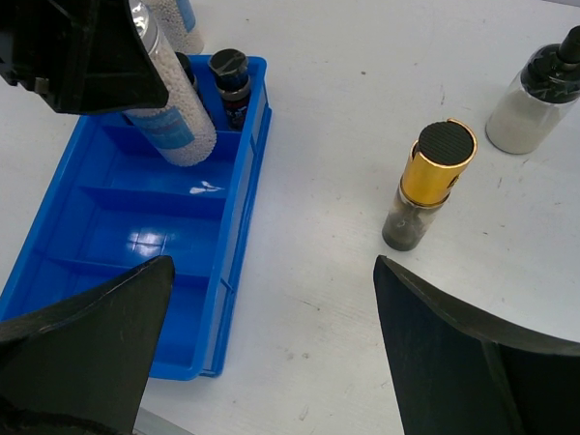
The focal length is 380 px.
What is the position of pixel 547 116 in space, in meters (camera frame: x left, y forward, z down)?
(-0.269, 0.394, -0.106)

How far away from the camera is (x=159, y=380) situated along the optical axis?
376 mm

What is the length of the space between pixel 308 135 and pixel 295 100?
0.062 m

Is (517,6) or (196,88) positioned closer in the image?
(196,88)

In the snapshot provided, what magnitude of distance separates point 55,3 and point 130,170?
1.008ft

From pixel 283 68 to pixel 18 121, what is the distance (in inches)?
15.20

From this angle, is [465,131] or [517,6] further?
[517,6]

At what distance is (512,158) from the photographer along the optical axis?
1.477ft

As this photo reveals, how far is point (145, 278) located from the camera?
123mm

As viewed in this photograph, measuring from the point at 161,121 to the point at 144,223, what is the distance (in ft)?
0.562

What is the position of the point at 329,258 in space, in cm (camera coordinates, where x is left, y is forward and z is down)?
(-4.3, 41.6, 4.5)

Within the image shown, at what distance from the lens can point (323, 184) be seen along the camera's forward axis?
45.5cm

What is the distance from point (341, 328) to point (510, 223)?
22.1 centimetres

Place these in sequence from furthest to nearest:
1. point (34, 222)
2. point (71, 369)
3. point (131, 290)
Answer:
point (34, 222) > point (131, 290) > point (71, 369)

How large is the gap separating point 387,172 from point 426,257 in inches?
4.43

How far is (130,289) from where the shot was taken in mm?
112

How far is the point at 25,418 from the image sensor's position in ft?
0.223

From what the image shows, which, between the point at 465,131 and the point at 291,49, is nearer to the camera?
the point at 465,131

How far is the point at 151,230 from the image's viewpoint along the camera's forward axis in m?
0.440

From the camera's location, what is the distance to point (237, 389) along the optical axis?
14.45 inches

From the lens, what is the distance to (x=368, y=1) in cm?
58.4

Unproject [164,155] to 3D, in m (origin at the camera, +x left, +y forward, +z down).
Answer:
(0.117, 0.355, -0.058)

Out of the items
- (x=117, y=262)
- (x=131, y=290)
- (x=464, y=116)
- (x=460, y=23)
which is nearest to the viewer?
(x=131, y=290)
